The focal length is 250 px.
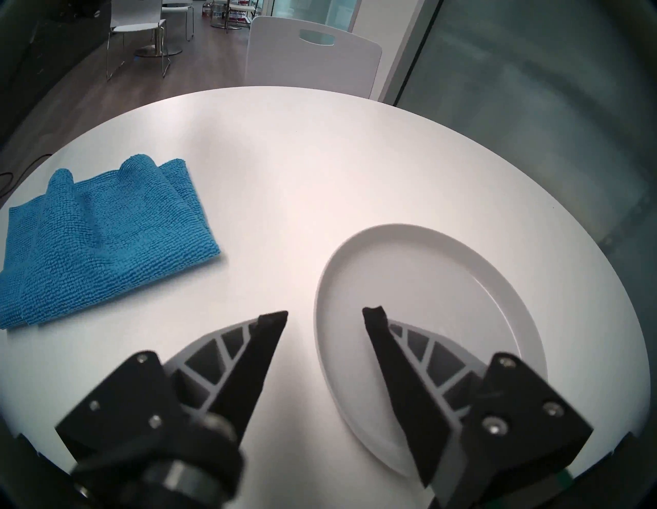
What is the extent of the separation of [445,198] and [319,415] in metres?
0.281

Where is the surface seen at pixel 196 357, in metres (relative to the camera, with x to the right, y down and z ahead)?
(-0.042, 0.036, 0.077)

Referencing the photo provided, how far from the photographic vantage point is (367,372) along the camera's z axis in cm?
14.6

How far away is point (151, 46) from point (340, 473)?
4.060 m

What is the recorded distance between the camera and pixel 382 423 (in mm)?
129

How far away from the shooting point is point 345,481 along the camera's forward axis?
108mm

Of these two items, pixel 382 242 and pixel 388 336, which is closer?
pixel 388 336

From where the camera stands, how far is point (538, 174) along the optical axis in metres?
0.602

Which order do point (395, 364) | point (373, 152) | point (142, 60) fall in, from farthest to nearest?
point (142, 60), point (373, 152), point (395, 364)

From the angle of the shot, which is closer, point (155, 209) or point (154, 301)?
point (154, 301)

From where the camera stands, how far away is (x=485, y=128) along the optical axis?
0.718m

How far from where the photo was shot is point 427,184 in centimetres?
31.2

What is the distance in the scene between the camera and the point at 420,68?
0.888m

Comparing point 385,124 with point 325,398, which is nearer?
point 325,398

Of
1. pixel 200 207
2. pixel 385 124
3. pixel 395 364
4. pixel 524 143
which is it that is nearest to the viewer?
pixel 395 364

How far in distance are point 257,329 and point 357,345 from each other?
8.1cm

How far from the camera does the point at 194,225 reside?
0.520ft

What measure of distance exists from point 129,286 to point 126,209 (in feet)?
0.214

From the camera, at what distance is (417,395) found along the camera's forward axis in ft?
0.226

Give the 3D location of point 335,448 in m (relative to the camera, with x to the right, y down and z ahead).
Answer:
(0.006, 0.104, 0.118)

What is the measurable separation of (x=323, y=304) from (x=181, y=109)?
296mm

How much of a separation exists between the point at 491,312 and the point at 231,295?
0.205m

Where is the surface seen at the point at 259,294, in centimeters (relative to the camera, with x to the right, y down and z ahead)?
(-4.3, 3.0, 16.2)
